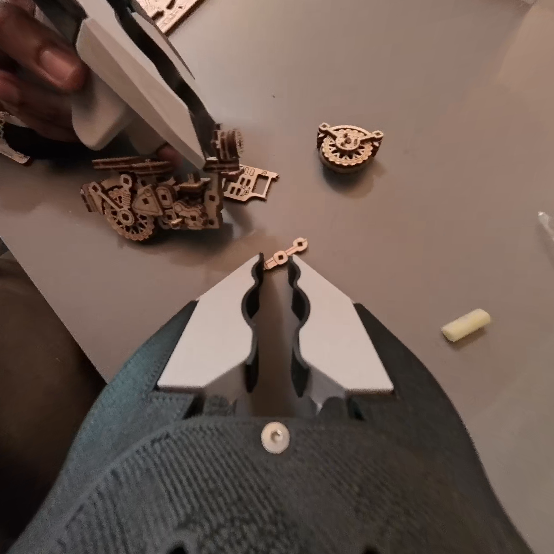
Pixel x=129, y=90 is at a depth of 10 cm.
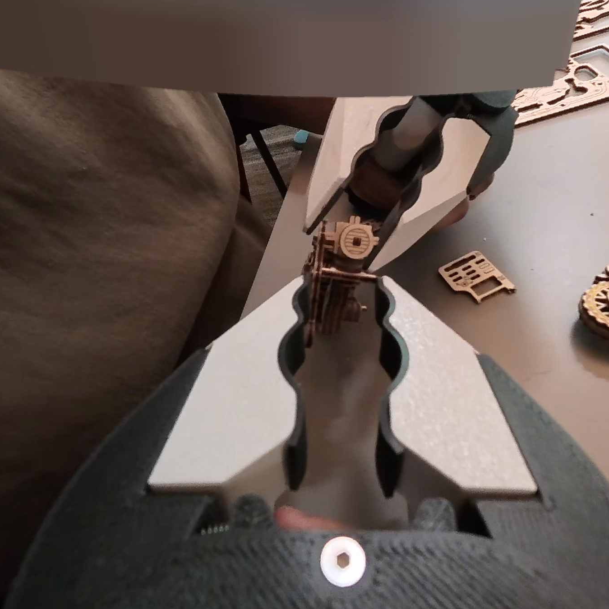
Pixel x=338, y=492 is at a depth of 16 cm.
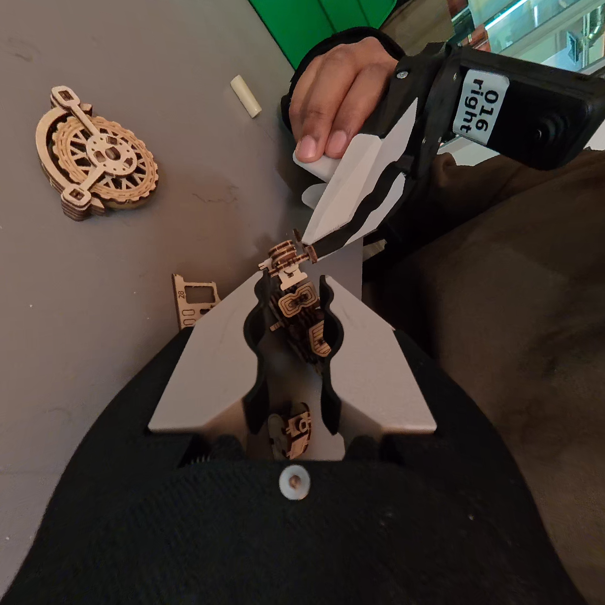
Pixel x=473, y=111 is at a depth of 18 cm.
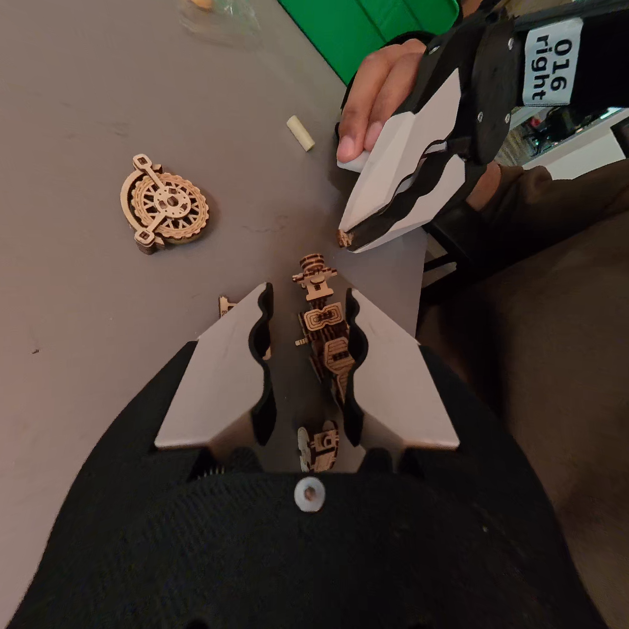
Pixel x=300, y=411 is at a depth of 16 cm.
